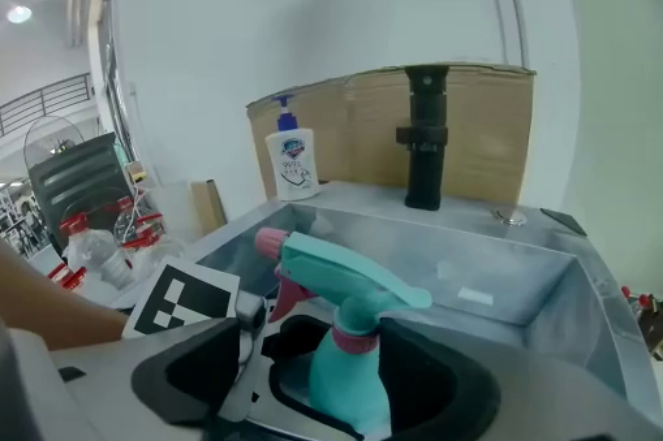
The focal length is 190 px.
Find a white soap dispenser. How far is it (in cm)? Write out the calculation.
Position in the image: (293, 161)
Edge pixels: (285, 95), (296, 199)
Size in pixels = √((296 - 285)² + (199 - 95)²) = 105 px
Physical size ≈ 17.2 cm
Depth = focal length × physical size / size in pixels = 190 × 17.2 / 105 = 31.1 cm
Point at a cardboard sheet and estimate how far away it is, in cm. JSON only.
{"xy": [351, 134], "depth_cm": 36.3}
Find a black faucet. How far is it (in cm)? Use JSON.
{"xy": [422, 154], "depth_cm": 21.9}
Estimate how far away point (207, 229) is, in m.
0.971
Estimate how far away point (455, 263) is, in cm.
21.5
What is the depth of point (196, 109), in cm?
65.8
